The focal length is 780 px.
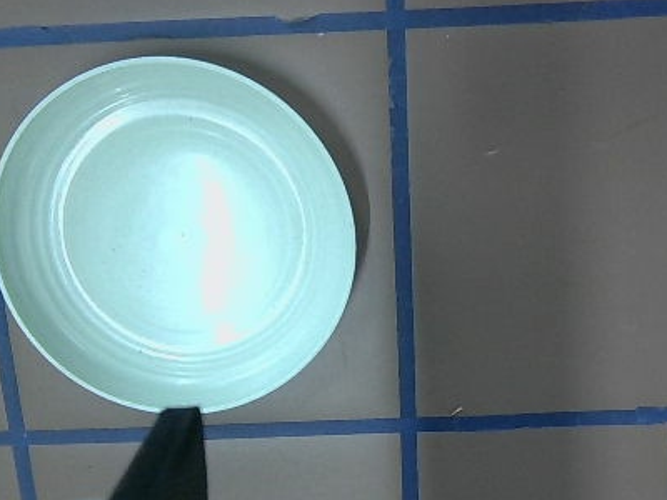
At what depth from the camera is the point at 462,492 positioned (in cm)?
47.9

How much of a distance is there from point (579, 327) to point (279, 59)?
0.749ft

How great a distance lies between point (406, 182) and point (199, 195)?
11.5 cm

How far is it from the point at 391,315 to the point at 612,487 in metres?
0.176

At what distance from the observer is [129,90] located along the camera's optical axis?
1.359ft

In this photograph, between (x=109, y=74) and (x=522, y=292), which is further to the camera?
(x=522, y=292)

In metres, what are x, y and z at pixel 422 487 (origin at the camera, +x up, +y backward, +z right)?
(-0.146, -0.481, 0.055)

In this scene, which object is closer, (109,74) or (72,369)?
(109,74)

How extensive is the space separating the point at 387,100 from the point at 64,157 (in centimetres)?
17.7

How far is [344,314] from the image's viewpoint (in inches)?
17.89

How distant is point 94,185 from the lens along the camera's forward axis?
43.7cm

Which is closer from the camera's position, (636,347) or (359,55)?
(359,55)

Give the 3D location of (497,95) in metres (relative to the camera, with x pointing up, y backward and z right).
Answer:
(0.084, -0.416, 0.089)

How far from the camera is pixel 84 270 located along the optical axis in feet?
1.477

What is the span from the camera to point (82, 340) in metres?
0.454

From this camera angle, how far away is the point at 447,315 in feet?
1.478

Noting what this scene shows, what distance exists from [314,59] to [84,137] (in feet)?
0.428

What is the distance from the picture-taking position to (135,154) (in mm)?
431

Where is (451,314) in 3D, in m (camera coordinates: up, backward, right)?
(-0.037, -0.450, 0.068)

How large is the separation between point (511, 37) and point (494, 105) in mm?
37

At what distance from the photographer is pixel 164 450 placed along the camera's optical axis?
129mm
